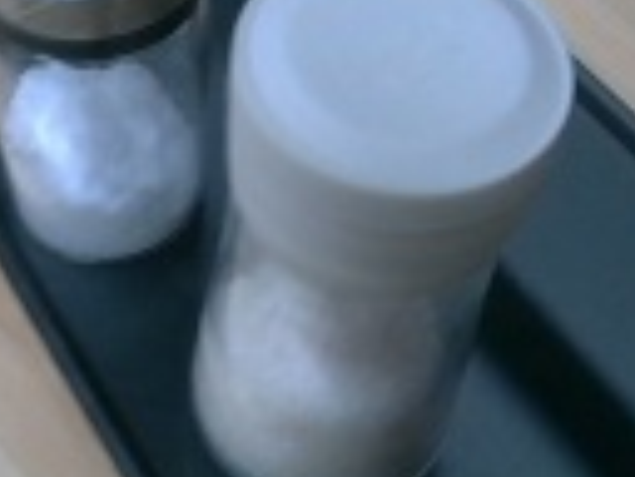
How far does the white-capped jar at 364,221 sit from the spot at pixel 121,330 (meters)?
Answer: 0.14
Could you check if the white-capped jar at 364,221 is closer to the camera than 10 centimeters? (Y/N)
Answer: N
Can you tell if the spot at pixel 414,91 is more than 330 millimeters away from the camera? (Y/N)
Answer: N
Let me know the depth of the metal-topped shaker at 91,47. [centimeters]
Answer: 23
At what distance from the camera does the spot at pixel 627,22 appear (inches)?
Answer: 16
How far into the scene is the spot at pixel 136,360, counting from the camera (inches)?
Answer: 12
